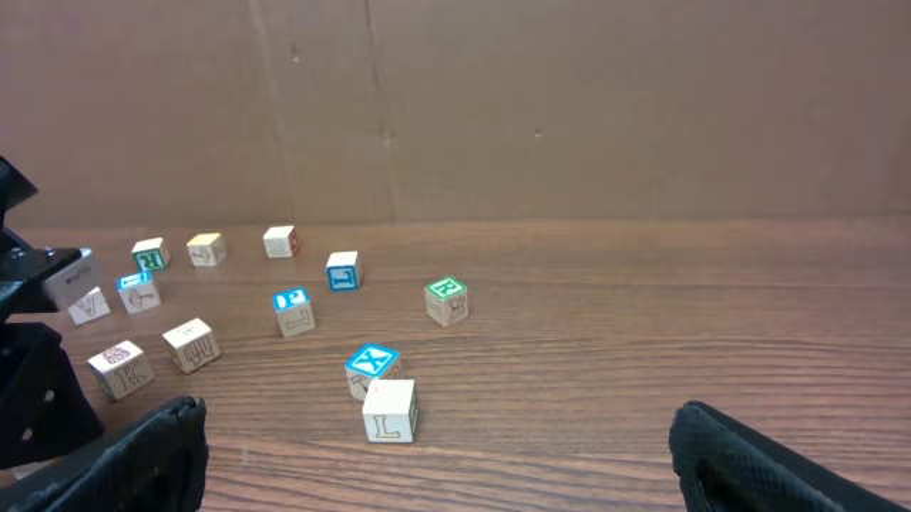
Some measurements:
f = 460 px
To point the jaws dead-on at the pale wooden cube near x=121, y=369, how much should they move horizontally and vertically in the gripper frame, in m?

Shift 0.259 m left and 0.159 m down.

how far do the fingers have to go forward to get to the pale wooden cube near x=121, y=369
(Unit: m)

0.214 m forward.

